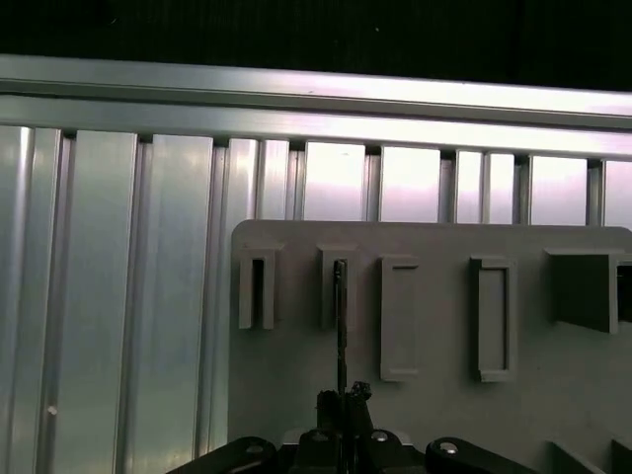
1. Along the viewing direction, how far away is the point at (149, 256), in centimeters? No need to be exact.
20 cm
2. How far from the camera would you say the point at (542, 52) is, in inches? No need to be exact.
41 in
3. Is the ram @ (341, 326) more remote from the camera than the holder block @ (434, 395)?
no
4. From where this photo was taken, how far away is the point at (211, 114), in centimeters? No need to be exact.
20 cm
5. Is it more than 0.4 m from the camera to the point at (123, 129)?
no
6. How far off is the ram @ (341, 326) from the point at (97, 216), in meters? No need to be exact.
0.14 m
